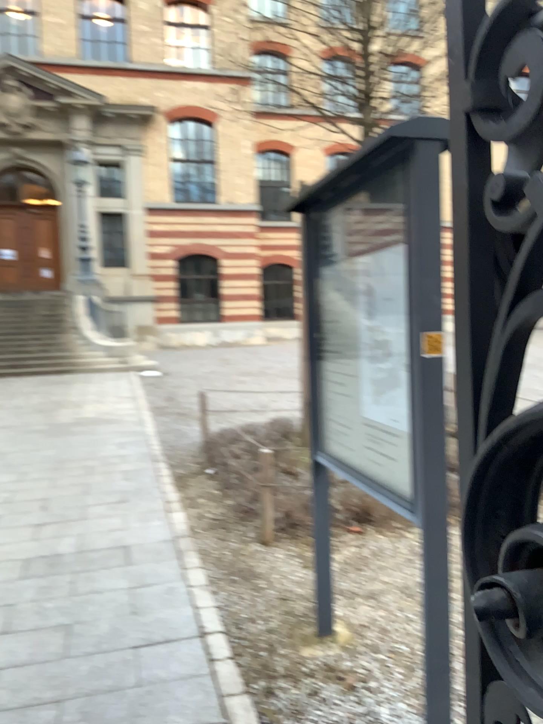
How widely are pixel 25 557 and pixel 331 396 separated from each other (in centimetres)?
232

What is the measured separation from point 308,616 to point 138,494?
213 cm

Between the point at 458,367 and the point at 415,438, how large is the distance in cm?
138

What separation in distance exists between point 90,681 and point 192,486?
2470 mm

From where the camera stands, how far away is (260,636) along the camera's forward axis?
2.77 metres

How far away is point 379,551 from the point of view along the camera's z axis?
3.63 metres

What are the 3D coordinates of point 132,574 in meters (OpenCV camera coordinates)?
(-0.77, 1.24, 3.42)

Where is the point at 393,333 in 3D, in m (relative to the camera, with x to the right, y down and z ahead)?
(0.40, -0.07, 1.98)

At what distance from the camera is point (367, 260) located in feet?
7.08

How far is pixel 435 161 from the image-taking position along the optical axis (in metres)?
1.67

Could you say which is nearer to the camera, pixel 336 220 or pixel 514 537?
pixel 514 537

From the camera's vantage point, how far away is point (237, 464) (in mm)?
4902

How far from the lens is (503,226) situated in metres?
0.45

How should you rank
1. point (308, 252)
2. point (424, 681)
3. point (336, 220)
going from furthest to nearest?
point (308, 252) > point (336, 220) > point (424, 681)

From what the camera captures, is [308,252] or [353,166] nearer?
[353,166]

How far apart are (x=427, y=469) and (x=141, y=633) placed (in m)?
1.75

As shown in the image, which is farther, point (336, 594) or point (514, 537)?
point (336, 594)

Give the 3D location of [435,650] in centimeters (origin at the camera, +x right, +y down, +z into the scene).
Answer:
(48, 86, 175)

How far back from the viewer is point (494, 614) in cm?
44

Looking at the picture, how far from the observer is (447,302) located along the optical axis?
1.50 meters

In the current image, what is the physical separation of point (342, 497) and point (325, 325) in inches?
89.7

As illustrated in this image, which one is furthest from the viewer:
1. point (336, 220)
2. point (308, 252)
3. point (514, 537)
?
point (308, 252)

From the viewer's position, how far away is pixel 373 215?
6.94ft
